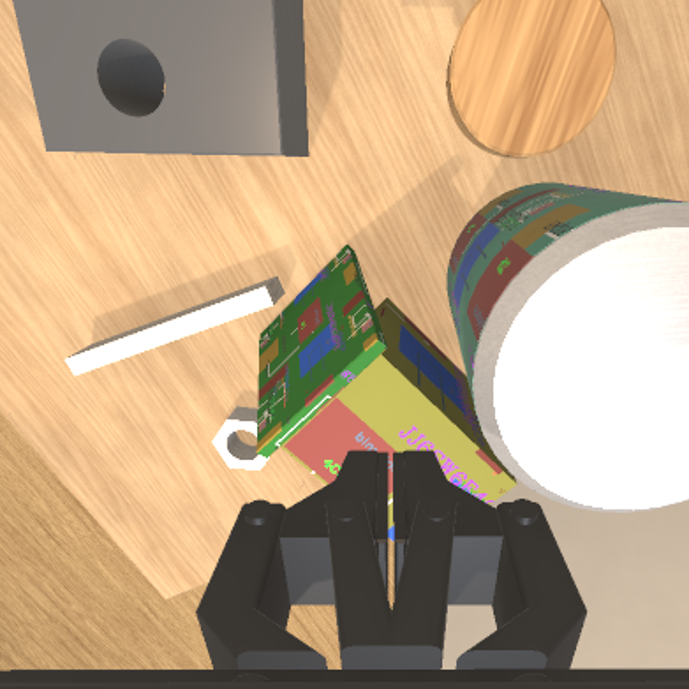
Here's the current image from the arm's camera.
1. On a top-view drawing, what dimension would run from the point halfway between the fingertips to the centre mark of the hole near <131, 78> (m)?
0.119 m
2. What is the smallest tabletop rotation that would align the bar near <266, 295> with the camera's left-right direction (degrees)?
22 deg
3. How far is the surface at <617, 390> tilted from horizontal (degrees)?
0 deg
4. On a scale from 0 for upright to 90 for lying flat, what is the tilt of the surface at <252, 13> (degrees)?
90 deg
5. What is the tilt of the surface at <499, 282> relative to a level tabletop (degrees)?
89 deg
